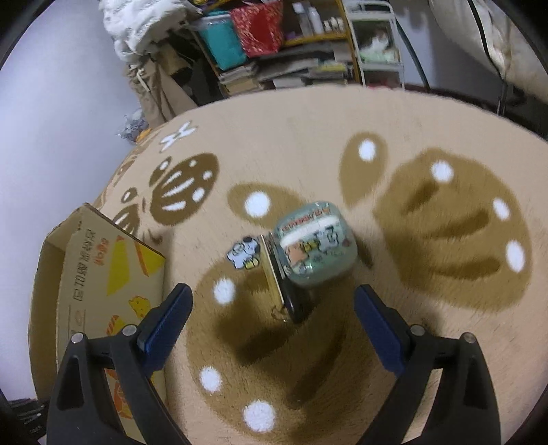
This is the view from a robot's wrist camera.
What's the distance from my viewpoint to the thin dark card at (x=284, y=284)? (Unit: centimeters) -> Estimated at 13.2 cm.
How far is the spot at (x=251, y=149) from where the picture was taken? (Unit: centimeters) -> The camera is 24.5 cm from the spot at (x=251, y=149).
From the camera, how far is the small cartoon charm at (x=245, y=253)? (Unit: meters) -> Close to 0.176 m.
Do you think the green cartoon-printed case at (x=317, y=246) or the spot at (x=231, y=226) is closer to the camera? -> The closer one is the green cartoon-printed case at (x=317, y=246).
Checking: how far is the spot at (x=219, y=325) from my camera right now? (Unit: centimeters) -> Around 15.3 cm.
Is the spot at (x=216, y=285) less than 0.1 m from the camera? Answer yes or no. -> no
